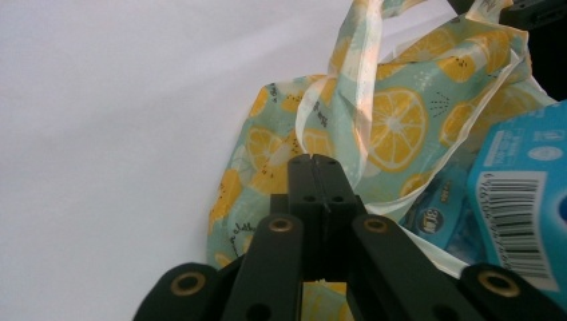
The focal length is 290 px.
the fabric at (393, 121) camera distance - 6.0 in
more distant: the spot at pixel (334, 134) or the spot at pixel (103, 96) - The spot at pixel (103, 96)
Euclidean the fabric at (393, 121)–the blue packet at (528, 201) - 2.7 in
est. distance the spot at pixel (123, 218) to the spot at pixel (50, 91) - 4.2 in
